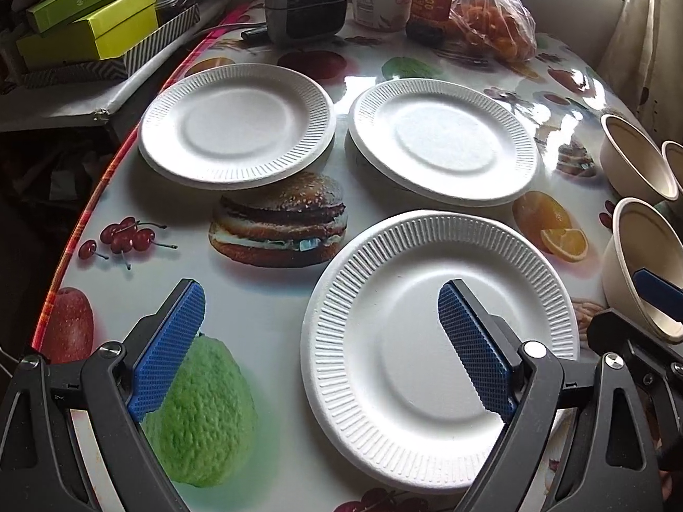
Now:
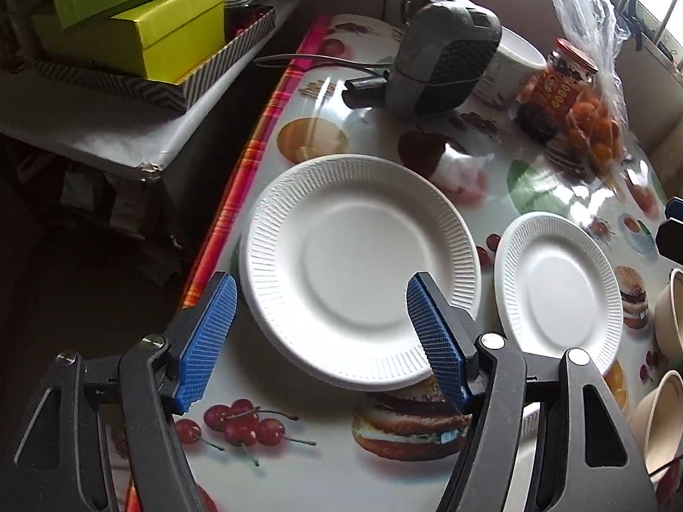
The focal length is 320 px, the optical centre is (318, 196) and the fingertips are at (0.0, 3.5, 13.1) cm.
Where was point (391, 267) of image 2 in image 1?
[254, 121]
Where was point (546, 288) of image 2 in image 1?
[422, 128]
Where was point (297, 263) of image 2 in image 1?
[179, 127]
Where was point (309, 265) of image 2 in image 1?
[188, 127]
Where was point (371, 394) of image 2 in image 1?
[225, 202]
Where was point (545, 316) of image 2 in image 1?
[422, 147]
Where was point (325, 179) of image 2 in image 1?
[207, 80]
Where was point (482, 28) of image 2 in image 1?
out of view
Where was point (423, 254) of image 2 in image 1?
[284, 112]
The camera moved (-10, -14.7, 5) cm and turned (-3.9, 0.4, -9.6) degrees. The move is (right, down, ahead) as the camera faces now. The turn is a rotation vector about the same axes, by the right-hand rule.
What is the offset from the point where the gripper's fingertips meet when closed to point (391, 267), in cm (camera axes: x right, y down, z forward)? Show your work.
Same point in image 1: (254, 121)
Lens distortion: small
Without the rotation = (254, 121) rotated by (3.9, -0.4, 9.6) degrees = (266, 87)
Parallax in y = 87 - 267 = -180 px
Pixels from centre = 87 - 196 = -109 px
Depth = (focal length × move down - pixels from centre × move ahead) / parallax = (320 × (-14.7) - (-109) × 5) / (-180) = (-4704 - (-545)) / (-180) = -4159 / (-180) = 23.1 cm
Right of the camera ≈ 5.5 cm
Down from the camera ≈ 5.4 cm
Offset = (right, down, depth) - fingertips = (5.5, 5.4, 23.1) - (0.0, 3.5, 13.1) = (5.5, 1.9, 10.0) cm
Is that point where the fingertips would close? no
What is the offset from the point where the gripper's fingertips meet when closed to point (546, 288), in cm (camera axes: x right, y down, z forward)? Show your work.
Same point in image 1: (422, 128)
Lens distortion: too large to triangulate
Depth by eye ≈ 22.2 cm
Right of the camera ≈ 20.1 cm
Down from the camera ≈ 8.2 cm
Offset = (right, down, depth) - fingertips = (20.1, 8.2, 22.2) - (0.0, 3.5, 13.1) = (20.1, 4.7, 9.1) cm
Is that point where the fingertips would close? no
